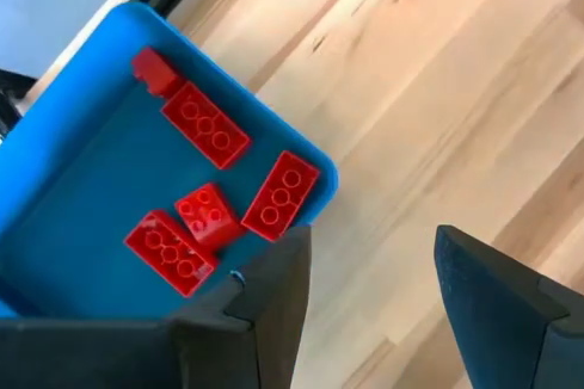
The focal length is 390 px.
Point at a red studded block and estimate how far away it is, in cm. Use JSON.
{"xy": [159, 240], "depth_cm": 29.3}
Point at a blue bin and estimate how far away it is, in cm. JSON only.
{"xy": [93, 164], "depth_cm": 31.1}
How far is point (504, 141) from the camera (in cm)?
31.4
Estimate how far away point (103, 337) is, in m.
0.034
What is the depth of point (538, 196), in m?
0.314
